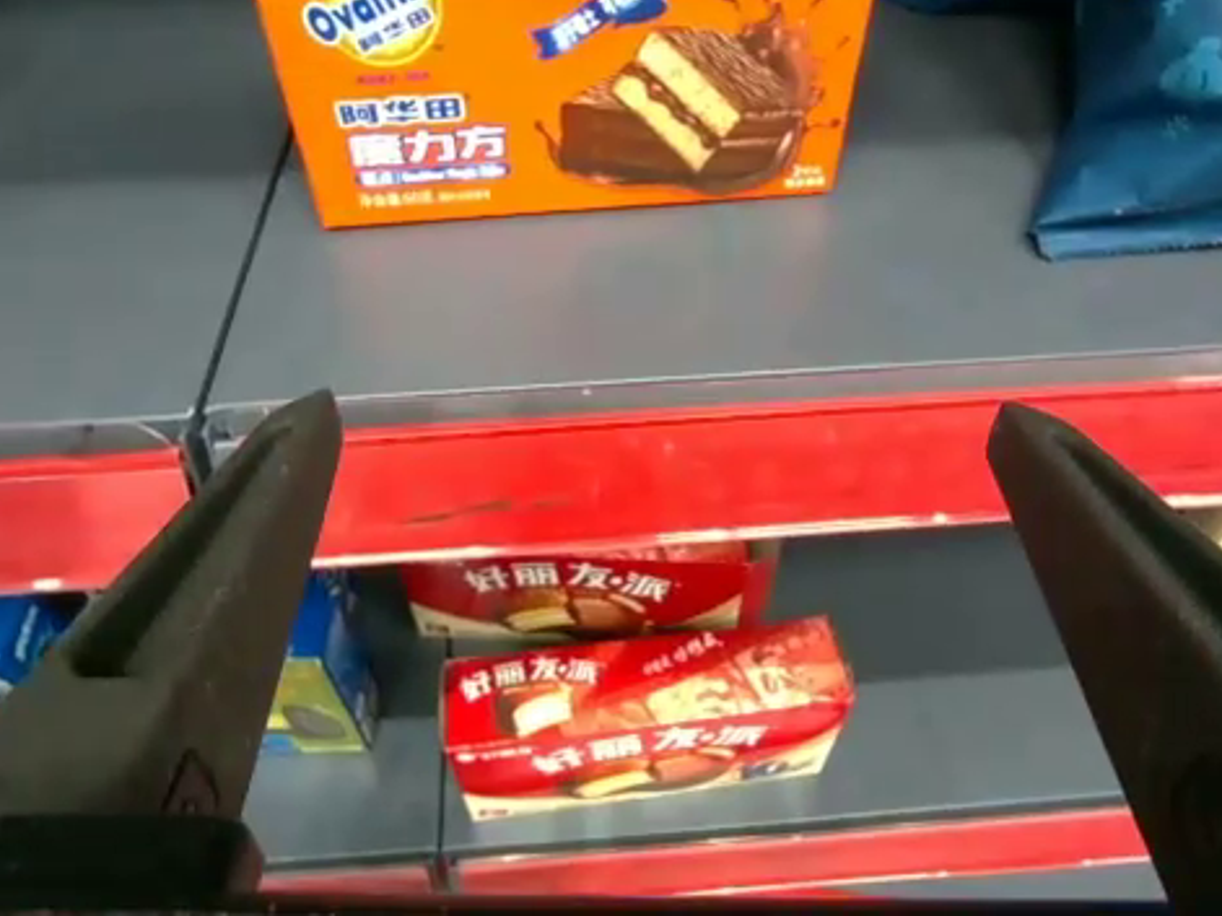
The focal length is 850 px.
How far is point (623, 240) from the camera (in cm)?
28.7
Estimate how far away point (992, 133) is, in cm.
33.3
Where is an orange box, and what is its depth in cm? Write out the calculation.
Pixel: (561, 86)
Endpoints: (289, 106), (849, 106)
Apparent size = 849 - 289 = 560 px
Real size ≈ 17.8 cm
Depth = focal length · real size / apparent size = 850 · 17.8 / 560 = 27.0 cm
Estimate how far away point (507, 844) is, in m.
0.576
